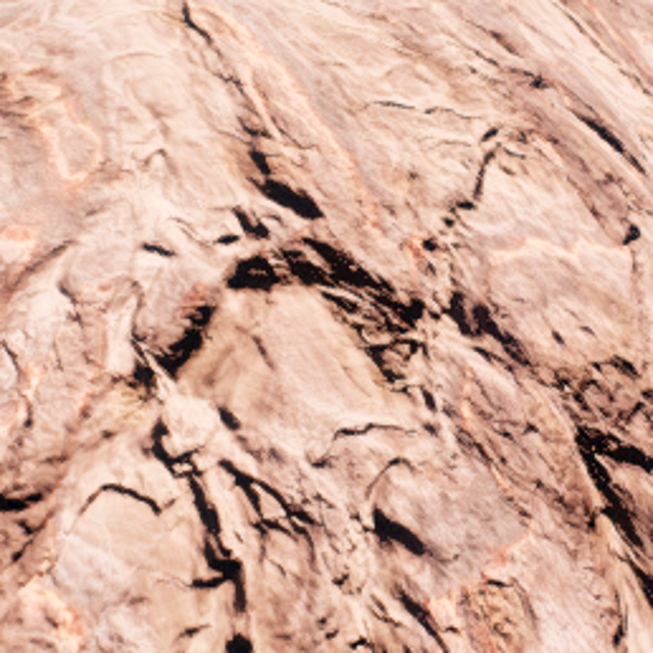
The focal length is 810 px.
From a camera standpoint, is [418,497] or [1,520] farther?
[418,497]

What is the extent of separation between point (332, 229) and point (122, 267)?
1.45 ft

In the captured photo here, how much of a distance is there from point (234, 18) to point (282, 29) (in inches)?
5.8

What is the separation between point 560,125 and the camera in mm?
2491

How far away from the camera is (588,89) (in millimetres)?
2856

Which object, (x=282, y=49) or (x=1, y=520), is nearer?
(x=1, y=520)

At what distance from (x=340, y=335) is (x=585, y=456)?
1.91 feet

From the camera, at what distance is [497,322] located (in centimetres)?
183

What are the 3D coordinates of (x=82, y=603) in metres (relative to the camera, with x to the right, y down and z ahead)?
(-0.32, 0.37, 1.32)

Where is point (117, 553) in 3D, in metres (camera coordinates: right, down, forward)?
(-0.29, 0.32, 1.37)

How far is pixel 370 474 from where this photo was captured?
5.03 ft

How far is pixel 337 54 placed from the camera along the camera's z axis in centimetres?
233

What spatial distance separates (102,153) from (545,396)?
1073 mm

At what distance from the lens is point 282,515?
4.76 ft

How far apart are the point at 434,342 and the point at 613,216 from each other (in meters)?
0.93

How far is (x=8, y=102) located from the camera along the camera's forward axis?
189 cm

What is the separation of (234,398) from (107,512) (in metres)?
0.27

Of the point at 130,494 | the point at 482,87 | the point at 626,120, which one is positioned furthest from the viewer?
the point at 626,120

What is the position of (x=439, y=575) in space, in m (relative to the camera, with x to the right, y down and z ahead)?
(0.20, 0.41, 1.45)

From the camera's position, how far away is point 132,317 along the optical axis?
5.31ft

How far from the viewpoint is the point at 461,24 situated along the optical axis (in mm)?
2860

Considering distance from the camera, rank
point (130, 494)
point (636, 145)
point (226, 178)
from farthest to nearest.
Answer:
1. point (636, 145)
2. point (226, 178)
3. point (130, 494)

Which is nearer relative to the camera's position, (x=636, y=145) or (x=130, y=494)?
(x=130, y=494)
